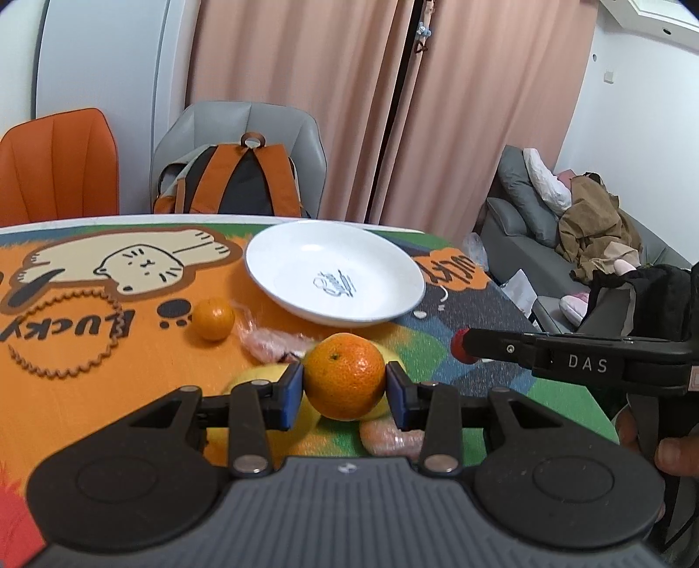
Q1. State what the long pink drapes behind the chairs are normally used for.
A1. Covering a window or blocking light

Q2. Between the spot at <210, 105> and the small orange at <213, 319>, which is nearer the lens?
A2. The small orange at <213, 319>.

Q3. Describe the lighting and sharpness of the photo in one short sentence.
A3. The scene is evenly lit and mostly sharp.

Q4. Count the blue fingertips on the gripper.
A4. Two blue fingertips

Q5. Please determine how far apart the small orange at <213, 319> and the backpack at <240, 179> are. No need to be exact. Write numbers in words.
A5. Five hundred forty-one millimetres.

